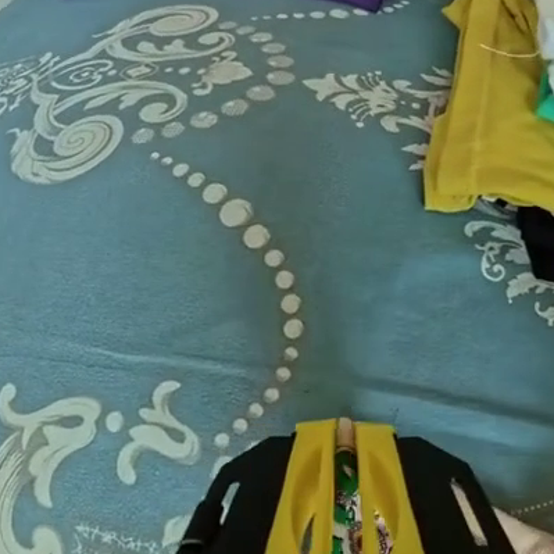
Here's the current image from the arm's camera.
Which has the larger depth value, the point at (426, 371) or the point at (383, 118)?
The point at (383, 118)
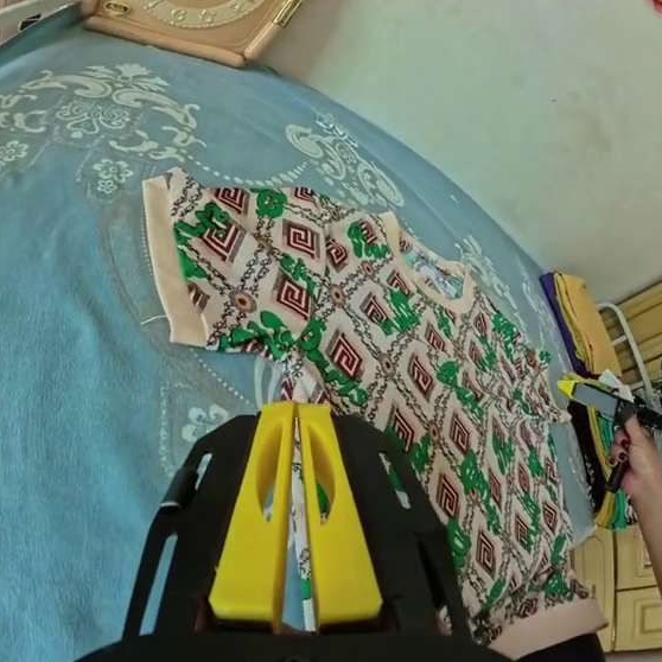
Which has the larger depth value, the point at (231, 182) or the point at (37, 597)?
The point at (231, 182)
